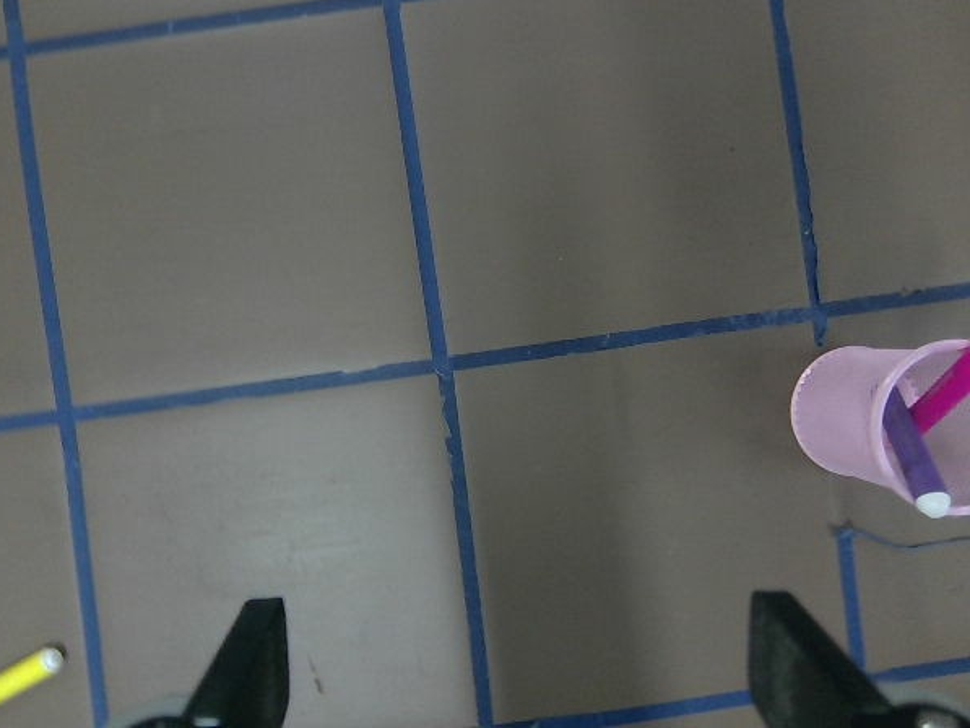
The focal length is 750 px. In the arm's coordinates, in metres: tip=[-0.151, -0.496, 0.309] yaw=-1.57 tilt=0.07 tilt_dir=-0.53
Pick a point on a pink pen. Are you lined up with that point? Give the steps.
Pink pen: pixel (946, 394)
Where the gripper would land: (456, 409)
Error right in the picture ≈ 0.256 m
Error up in the picture ≈ 0.017 m
Picture right, in the arm's axes = (cos(yaw), sin(yaw)) = (cos(-1.57), sin(-1.57)) = (0.001, -1.000)
Picture up, in the arm's axes = (-sin(yaw), cos(yaw)) = (1.000, 0.001)
Move = error right · picture right + error up · picture up = 0.256 · (0.001, -1.000) + 0.017 · (1.000, 0.001) = (0.017, -0.256) m
Target = tip + move = (-0.151, -0.496) + (0.017, -0.256) = (-0.134, -0.752) m
Length of the move = √(0.017² + (-0.256)²) = 0.257 m
Lined up (within 0.02 m)? 0.257 ≥ 0.02, so no
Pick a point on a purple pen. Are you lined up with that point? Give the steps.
Purple pen: pixel (922, 475)
Where the gripper would land: (456, 409)
Error right in the picture ≈ 0.232 m
Error up in the picture ≈ -0.022 m
Picture right, in the arm's axes = (cos(yaw), sin(yaw)) = (cos(-1.57), sin(-1.57)) = (0.001, -1.000)
Picture up, in the arm's axes = (-sin(yaw), cos(yaw)) = (1.000, 0.001)
Move = error right · picture right + error up · picture up = 0.232 · (0.001, -1.000) + (-0.022) · (1.000, 0.001) = (-0.022, -0.232) m
Target = tip + move = (-0.151, -0.496) + (-0.022, -0.232) = (-0.173, -0.728) m
Length of the move = √((-0.022)² + (-0.232)²) = 0.233 m
Lined up (within 0.02 m)? 0.233 ≥ 0.02, so no
